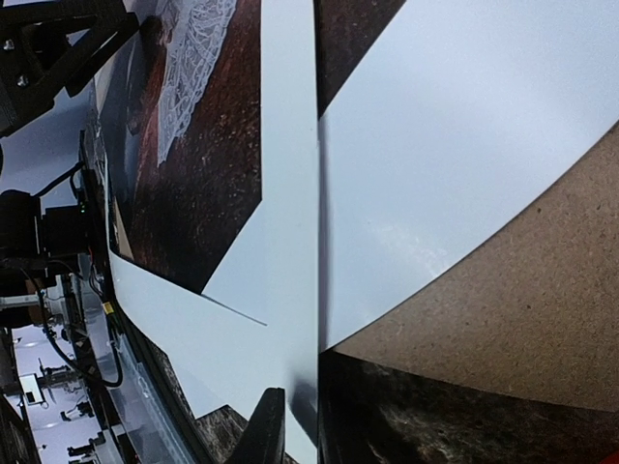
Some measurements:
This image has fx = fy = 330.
The z-distance from the camera to the spot at pixel (331,403) is 8.1 cm.
Relative to the camera, the spot at pixel (58,413) sits at a depth of 234.9 cm.
Along the camera's viewing axis, the spot at pixel (296,379) is 9.8 cm out.
The range from the camera to the spot at pixel (244,342) is 11.9 cm.
The distance separating the spot at pixel (331,403) and the spot at pixel (296,379) is roughly 2.0 cm.
Compared with the spot at pixel (381,116), the spot at pixel (201,93) is farther from the lens by 5.9 cm.
